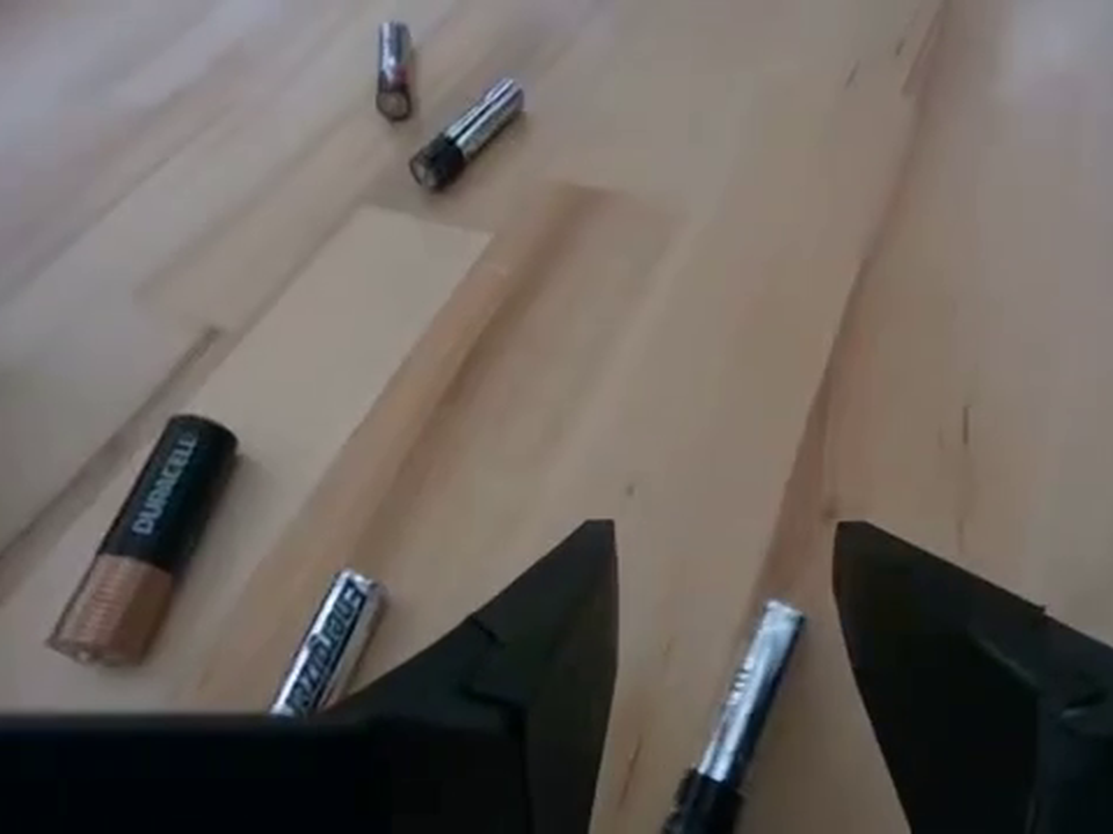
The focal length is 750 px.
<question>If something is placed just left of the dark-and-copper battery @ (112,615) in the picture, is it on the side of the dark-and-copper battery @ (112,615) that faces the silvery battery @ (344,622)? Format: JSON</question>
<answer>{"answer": "no"}</answer>
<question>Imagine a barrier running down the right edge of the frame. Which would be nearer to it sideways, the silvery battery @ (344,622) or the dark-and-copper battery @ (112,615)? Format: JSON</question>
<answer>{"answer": "the silvery battery"}</answer>
